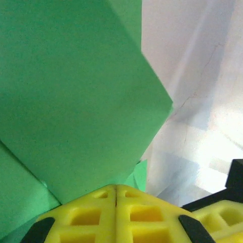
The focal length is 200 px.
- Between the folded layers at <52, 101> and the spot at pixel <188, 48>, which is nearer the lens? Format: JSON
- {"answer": "folded layers at <52, 101>"}
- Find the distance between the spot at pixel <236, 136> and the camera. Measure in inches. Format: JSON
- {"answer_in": 14.2}
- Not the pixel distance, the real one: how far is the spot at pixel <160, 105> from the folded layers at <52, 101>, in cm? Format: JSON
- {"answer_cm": 6.4}
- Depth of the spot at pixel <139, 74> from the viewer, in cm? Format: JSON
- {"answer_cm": 8.5}
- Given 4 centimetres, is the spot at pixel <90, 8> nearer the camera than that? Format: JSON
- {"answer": false}
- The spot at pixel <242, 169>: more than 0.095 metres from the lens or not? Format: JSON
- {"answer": true}
